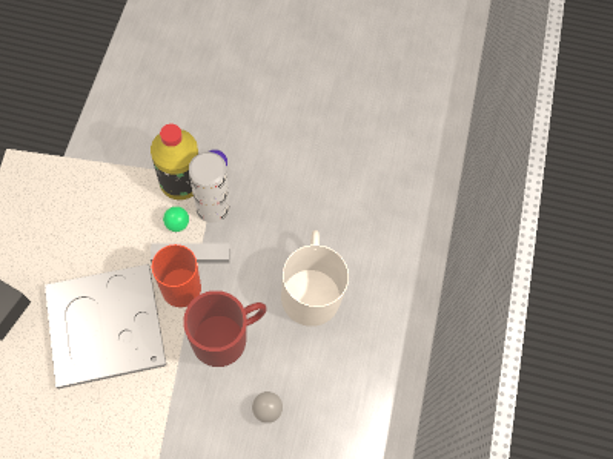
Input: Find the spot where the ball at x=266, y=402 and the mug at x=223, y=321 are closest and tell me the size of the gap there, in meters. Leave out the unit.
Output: 0.061
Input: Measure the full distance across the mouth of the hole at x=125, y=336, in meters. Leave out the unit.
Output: 0.021
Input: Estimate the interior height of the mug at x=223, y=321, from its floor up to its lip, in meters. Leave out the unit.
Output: 0.096
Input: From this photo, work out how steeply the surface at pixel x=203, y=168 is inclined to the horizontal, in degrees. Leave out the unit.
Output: 0
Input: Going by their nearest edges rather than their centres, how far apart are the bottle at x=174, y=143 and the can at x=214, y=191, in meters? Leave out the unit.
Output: 0.010
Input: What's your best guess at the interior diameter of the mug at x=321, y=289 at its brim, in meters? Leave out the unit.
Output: 0.088
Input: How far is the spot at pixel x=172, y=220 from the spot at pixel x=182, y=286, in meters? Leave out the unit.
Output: 0.139
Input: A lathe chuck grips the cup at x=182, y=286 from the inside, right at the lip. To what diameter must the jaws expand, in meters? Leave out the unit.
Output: 0.059
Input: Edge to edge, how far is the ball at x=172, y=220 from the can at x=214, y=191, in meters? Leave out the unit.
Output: 0.015
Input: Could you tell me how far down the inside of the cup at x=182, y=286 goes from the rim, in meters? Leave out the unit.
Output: 0.090
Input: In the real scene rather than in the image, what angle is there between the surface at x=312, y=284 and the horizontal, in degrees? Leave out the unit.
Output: 0
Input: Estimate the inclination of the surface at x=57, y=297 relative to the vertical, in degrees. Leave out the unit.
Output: 90
